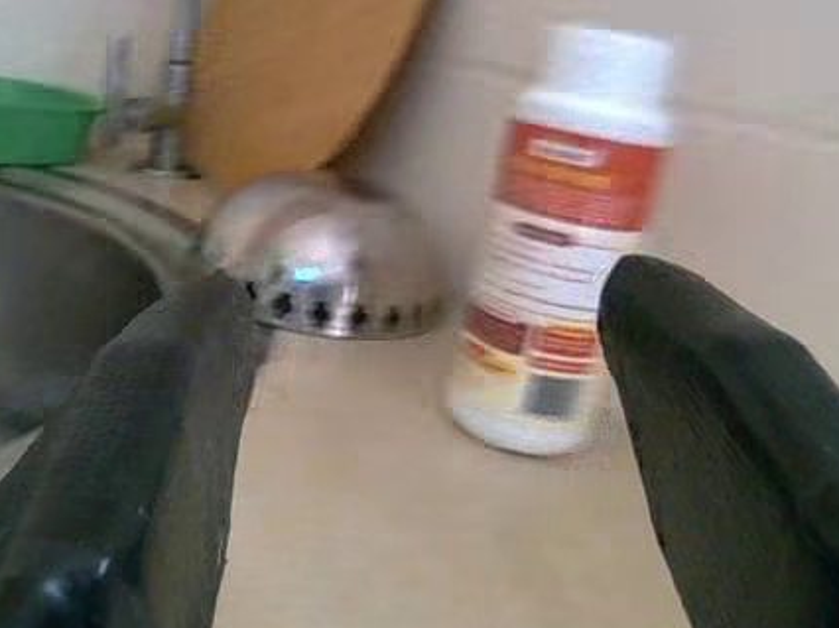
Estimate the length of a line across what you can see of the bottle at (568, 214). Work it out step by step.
Real size ≈ 13.3 cm
Edge pixels: (511, 452), (614, 29)
Apparent size = sqrt((614 - 511)^2 + (452 - 29)^2) = 435 px
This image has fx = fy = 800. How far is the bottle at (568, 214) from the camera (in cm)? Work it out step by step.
Depth = focal length * real size / apparent size = 800 * 13.3 / 435 = 24.5 cm
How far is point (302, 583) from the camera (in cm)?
18.3
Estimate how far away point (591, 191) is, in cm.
23.4
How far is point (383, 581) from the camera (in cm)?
19.0
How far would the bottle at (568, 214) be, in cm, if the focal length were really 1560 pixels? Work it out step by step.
Depth = focal length * real size / apparent size = 1560 * 13.3 / 435 = 47.7 cm
